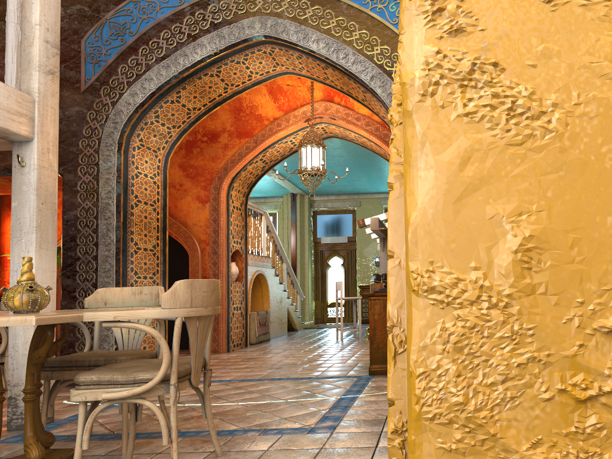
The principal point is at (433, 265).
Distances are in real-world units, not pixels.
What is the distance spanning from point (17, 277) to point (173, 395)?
267 cm

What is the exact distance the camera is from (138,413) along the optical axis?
10.9ft

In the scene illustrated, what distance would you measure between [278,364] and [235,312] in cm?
284

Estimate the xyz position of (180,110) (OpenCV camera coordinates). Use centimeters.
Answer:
(-354, -219, 718)

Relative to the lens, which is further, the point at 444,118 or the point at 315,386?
the point at 315,386

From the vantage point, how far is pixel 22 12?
445 centimetres

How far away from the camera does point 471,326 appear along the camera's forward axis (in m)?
0.59

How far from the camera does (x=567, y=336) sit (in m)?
0.60

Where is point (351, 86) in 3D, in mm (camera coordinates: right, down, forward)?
(-1112, -2485, 7068)

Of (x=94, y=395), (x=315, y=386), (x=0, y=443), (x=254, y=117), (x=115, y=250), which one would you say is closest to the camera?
(x=94, y=395)

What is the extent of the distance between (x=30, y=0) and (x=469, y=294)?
18.9 ft

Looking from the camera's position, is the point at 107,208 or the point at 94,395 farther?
the point at 107,208

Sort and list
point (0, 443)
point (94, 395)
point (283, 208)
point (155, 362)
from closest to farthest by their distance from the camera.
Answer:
point (94, 395), point (155, 362), point (0, 443), point (283, 208)

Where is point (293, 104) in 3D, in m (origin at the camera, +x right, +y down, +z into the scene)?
(-2.62, -3.05, 9.65)

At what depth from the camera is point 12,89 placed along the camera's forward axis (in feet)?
13.7

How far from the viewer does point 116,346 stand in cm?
640

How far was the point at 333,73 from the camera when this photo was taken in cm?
692

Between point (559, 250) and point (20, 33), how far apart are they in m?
5.51

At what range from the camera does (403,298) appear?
68cm

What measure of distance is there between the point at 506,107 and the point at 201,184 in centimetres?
1029

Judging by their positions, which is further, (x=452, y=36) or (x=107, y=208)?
(x=107, y=208)

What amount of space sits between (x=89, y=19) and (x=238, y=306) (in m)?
5.48

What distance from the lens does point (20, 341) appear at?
14.2 ft
